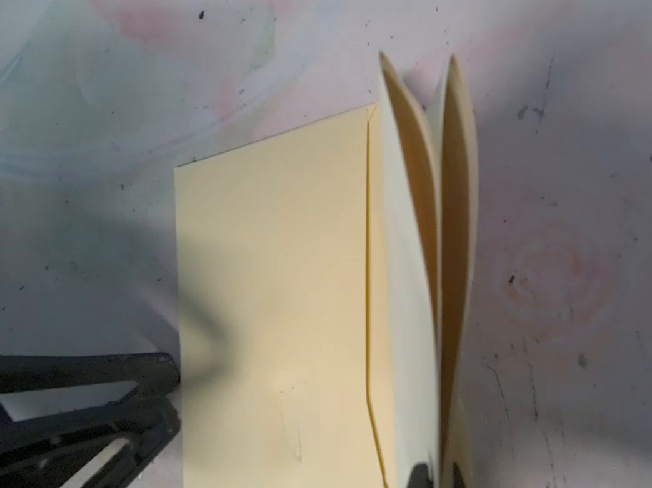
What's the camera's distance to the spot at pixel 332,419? 16.9 centimeters
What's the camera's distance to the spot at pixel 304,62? 20.1 centimeters
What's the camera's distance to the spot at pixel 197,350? 21.0 centimeters
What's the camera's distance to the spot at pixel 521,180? 14.0 centimeters
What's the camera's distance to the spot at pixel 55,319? 26.7 centimeters
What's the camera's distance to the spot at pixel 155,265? 23.2 centimeters
